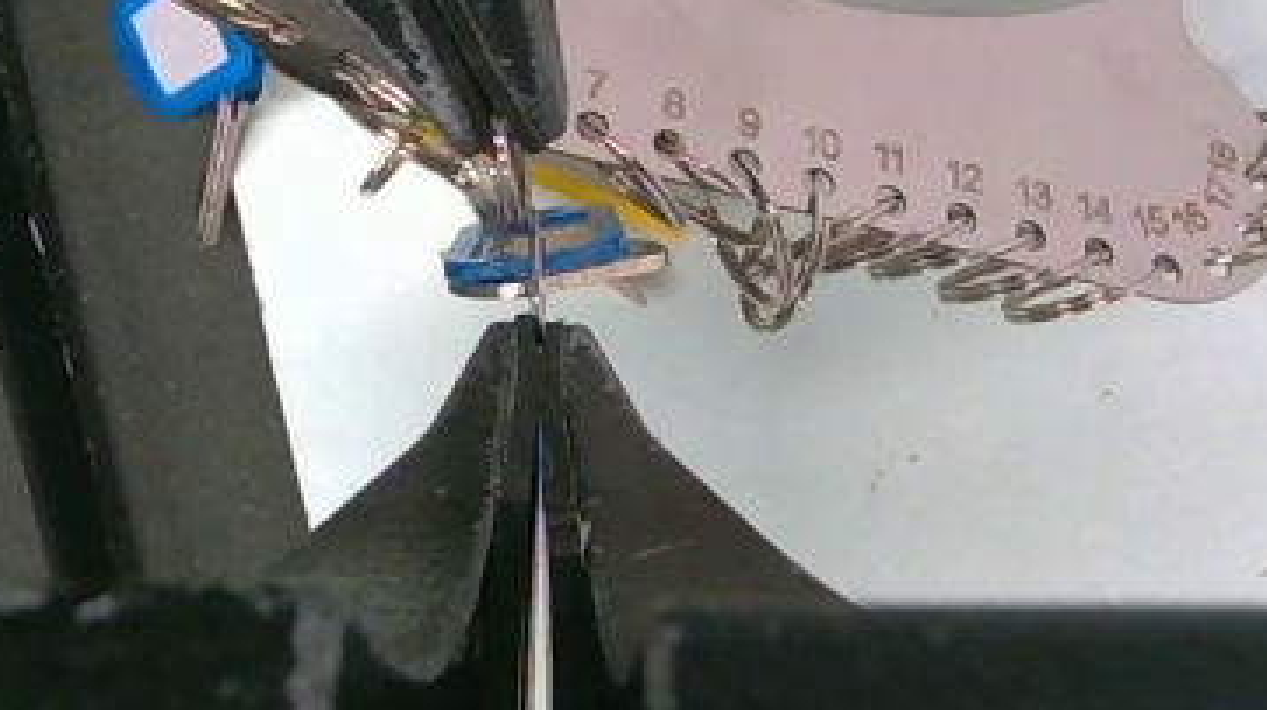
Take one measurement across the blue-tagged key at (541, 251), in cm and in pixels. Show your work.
Actual size ~ 2.3 cm
Edge pixels: (442, 262), (637, 241)
Size in the image = sqrt((637 - 442)**2 + (262 - 241)**2) = 196 px
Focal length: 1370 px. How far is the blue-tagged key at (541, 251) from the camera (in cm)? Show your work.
Depth = focal length * actual size / size in the image = 1370 * 2.3 / 196 = 16.1 cm
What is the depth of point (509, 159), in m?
0.156
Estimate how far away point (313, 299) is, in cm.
22.2
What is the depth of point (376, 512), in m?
0.093
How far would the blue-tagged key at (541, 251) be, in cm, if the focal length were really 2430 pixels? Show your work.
Depth = focal length * actual size / size in the image = 2430 * 2.3 / 196 = 28.5 cm
